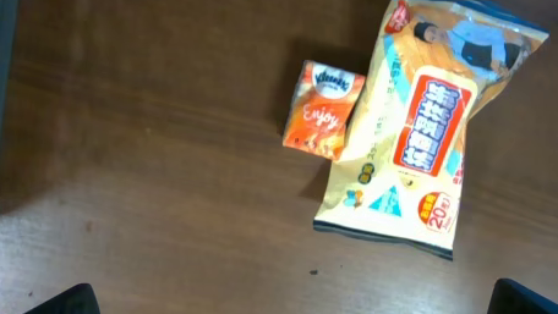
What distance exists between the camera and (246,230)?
37.7cm

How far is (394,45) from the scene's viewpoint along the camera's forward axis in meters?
0.31

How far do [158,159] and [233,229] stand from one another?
9.4 centimetres

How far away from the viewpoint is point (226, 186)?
0.37 metres

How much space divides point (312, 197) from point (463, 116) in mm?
149

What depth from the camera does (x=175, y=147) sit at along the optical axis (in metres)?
0.36

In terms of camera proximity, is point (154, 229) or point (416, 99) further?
point (154, 229)

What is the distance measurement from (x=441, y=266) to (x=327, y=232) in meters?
0.12

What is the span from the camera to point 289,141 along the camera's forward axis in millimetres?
334

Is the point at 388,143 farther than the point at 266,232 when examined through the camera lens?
No

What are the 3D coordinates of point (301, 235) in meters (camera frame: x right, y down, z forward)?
(0.022, 0.075, 0.379)

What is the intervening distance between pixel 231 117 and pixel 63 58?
5.89 inches

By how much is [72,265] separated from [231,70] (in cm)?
23.6

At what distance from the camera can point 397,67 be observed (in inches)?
12.32

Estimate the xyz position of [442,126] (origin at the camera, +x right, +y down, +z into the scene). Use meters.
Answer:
(0.135, -0.025, 0.323)

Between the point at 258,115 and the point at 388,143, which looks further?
the point at 258,115

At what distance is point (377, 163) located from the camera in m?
0.34

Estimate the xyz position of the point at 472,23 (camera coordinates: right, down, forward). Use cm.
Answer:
(14.9, -10.3, 29.9)

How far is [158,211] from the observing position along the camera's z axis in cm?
37.1

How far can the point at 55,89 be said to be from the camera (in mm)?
348

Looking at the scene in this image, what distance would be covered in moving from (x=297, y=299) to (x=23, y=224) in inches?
10.43
